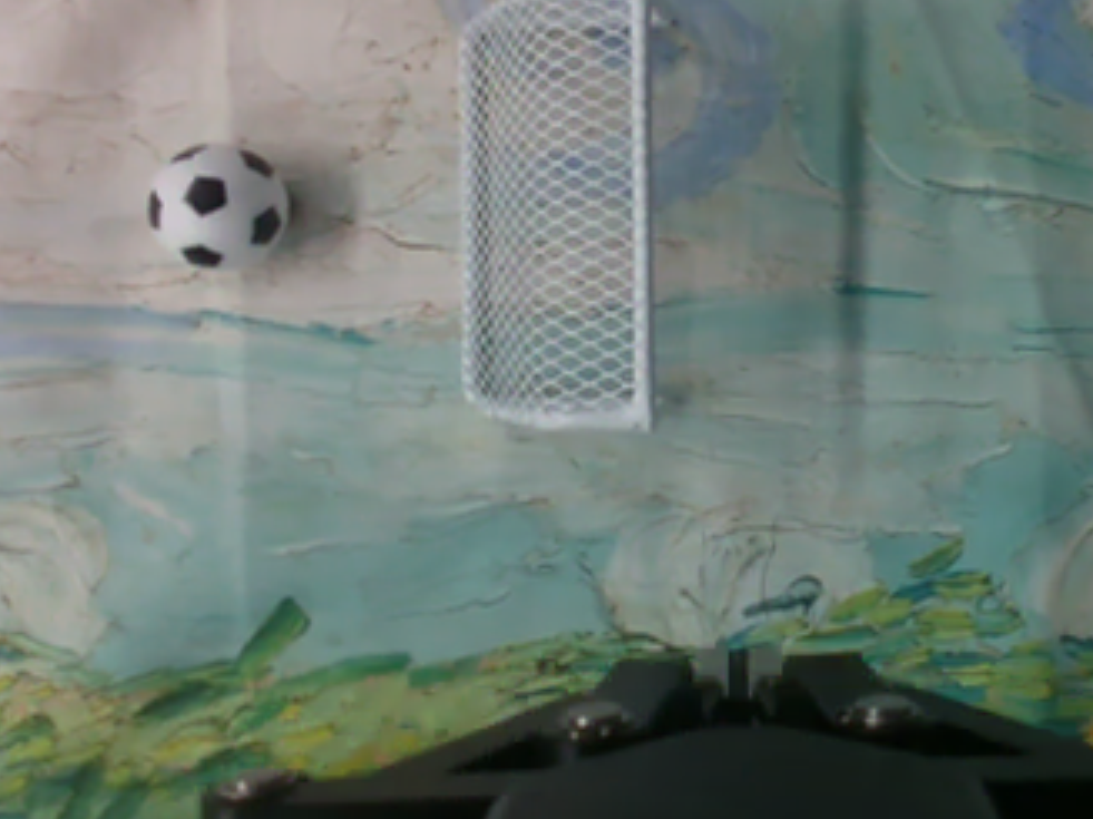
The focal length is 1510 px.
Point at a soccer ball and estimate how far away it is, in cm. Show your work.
Position in the image: (215, 202)
Edges: (217, 145), (217, 265)
Size in the image = 265 - 145 = 120 px
True size: about 3.2 cm
Distance = focal length * true size / size in the image = 1510 * 3.2 / 120 = 40.3 cm
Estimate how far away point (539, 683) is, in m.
0.426
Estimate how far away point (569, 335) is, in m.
0.425
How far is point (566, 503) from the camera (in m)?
0.426
